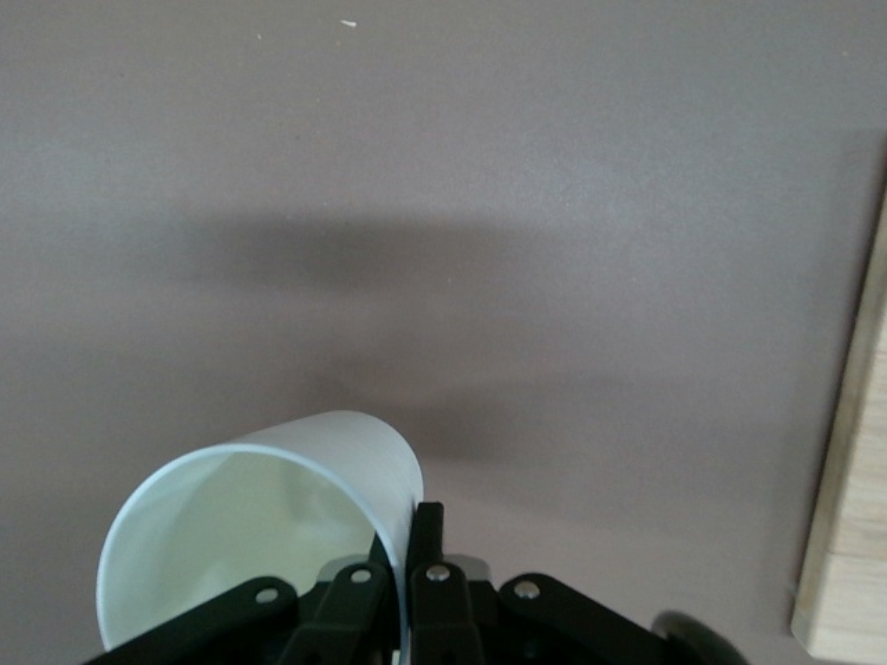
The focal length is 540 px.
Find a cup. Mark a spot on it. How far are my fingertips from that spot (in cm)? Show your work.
Where the fingertips would meet: at (411, 530), depth ≈ 16.4 cm
Cup: at (284, 499), depth ≈ 19.7 cm
Ahead = object depth - fingertip depth = 19.7 - 16.4 = 3.3 cm
Right of the fingertips ≈ -4.9 cm
Down from the fingertips ≈ 0.1 cm
Total distance = √(ahead² + right² + down²) = √(3.3² + (-4.9)² + 0.1²) = 5.9 cm
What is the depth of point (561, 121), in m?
0.225
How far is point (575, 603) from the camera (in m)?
0.104
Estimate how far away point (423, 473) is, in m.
0.259
